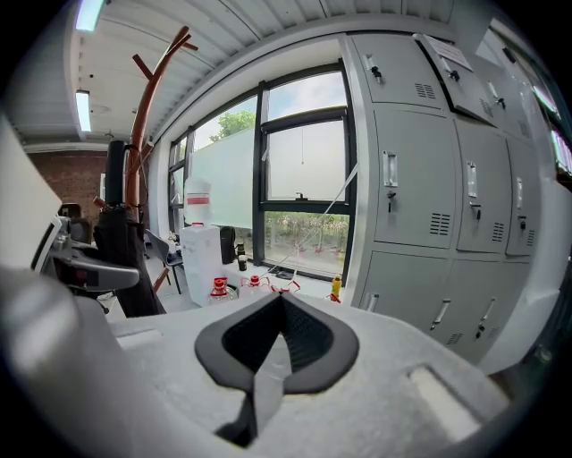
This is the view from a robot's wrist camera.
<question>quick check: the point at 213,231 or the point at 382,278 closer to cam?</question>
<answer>the point at 382,278</answer>
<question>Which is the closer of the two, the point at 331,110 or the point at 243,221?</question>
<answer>the point at 331,110</answer>
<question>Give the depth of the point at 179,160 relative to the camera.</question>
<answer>90.5 inches</answer>
